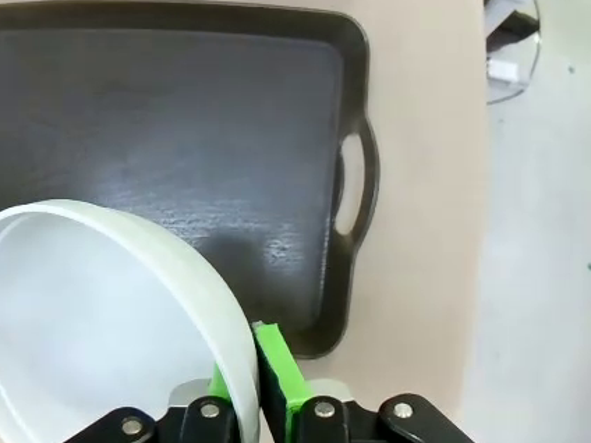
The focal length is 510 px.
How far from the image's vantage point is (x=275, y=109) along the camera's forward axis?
1.386 feet

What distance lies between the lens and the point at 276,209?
0.419 meters

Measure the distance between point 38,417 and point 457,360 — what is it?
35.2 centimetres

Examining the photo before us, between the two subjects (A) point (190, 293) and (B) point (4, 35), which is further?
(B) point (4, 35)

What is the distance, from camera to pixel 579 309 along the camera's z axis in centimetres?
136.3

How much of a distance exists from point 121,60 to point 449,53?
0.974 feet

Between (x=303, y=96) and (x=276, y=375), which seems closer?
(x=276, y=375)

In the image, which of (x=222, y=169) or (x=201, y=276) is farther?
(x=222, y=169)

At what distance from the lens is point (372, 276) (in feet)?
1.391

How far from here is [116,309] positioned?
17.8 cm

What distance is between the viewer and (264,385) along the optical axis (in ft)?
0.473

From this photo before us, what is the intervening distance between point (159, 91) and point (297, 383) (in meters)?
0.347

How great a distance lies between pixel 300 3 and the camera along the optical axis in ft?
1.408

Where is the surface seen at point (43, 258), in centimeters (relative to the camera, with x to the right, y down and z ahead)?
(-9.2, 1.4, 17.0)

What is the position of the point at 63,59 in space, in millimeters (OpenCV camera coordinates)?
(-211, -150, 416)

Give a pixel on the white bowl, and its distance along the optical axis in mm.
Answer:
(95, 333), 182 mm

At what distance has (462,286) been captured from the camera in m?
0.428

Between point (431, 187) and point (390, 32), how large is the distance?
0.144m
